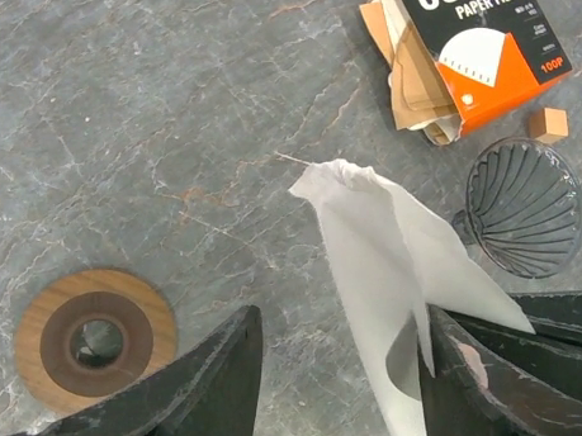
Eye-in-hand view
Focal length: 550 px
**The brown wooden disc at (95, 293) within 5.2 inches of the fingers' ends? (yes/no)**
no

